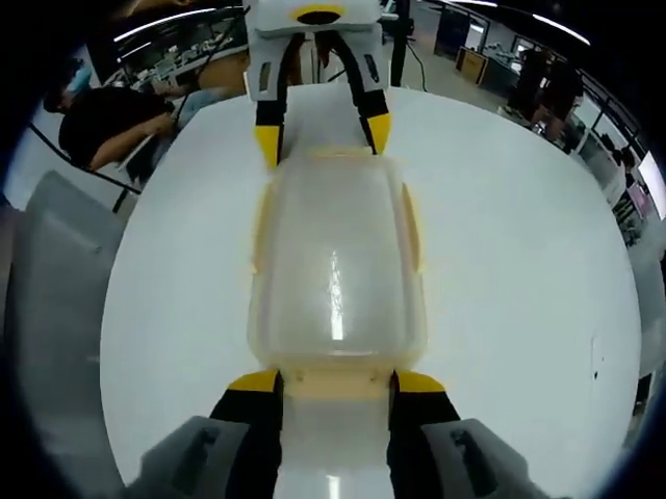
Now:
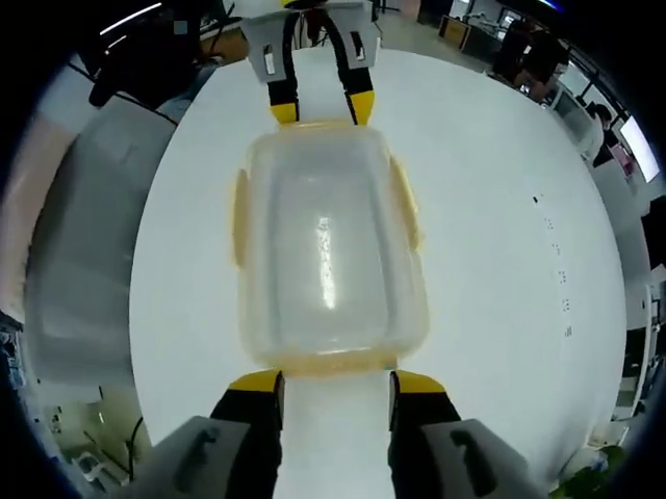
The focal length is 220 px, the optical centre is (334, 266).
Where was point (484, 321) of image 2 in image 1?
out of view
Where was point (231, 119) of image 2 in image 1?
[184, 252]
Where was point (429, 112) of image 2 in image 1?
[522, 258]
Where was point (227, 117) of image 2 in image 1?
[179, 246]
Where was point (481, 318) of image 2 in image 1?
out of view
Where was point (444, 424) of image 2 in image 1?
on the gripper
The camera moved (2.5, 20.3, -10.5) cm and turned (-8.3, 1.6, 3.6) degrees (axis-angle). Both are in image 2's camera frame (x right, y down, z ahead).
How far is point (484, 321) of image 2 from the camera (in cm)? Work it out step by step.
Same point in image 1: out of view, so can't triangulate
Depth ≈ 18.5 cm
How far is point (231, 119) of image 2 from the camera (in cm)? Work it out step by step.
Same point in image 1: (184, 252)
Lens distortion: too large to triangulate
Depth ≈ 25.5 cm
